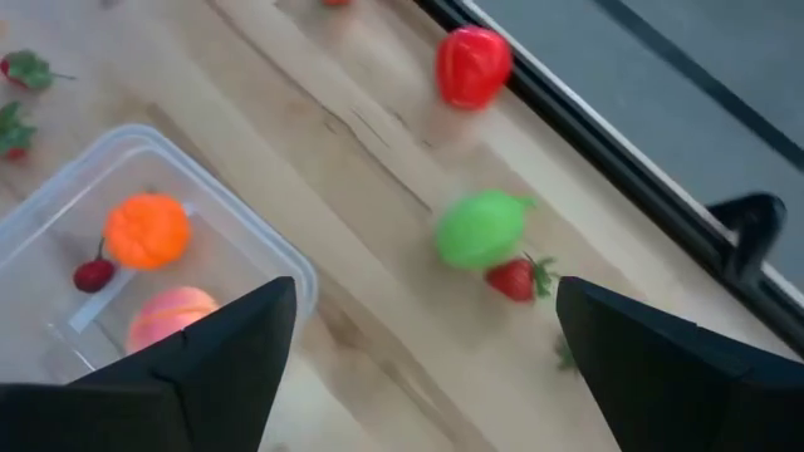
> Camera-to-orange located at (146, 232) range?
26.6 centimeters
> How much further along its pointing direction must the tool tip go to reach the level of the strawberry located at (511, 278)?
16.2 centimeters
> How far are the tips of the gripper jaws from the green ball?
17.8 centimeters
> How much more must the gripper move forward for its fingers to be level with the cherry located at (93, 274)?
15.2 centimeters
> Quick one: lateral offset from the jaws to the orange located at (146, 232)?
left by 17.7 centimeters
> How much do the fingers need to go left or right to get in line with the strawberry located at (511, 278)?
right by 6.8 centimeters
